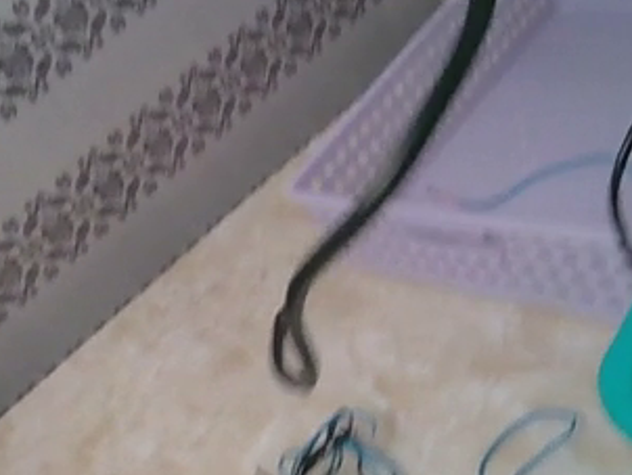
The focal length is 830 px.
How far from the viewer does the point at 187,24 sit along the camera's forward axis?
0.739 m

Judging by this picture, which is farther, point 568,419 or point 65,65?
point 65,65

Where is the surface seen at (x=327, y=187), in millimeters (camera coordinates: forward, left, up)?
(574, -7, 33)

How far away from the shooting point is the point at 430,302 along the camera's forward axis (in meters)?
0.532

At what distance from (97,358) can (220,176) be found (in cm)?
22.5

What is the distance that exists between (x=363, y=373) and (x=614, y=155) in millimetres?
215

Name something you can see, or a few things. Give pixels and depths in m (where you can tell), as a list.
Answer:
- lavender basket (576, 126): 0.596 m
- blue wire (543, 174)

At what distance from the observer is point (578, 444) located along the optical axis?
0.407 m

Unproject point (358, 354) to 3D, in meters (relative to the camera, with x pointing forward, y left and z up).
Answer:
(0.525, -0.027, -0.075)

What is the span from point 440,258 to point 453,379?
7.4 centimetres

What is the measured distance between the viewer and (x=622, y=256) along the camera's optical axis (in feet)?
1.299

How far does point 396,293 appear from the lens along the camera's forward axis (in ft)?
1.817

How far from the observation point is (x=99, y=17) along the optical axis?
69.3cm

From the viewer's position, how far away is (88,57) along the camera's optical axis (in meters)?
0.695

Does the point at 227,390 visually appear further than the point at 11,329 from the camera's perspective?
No

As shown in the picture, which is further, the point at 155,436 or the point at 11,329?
the point at 11,329

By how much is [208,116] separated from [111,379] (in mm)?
272

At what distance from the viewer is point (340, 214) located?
521 mm
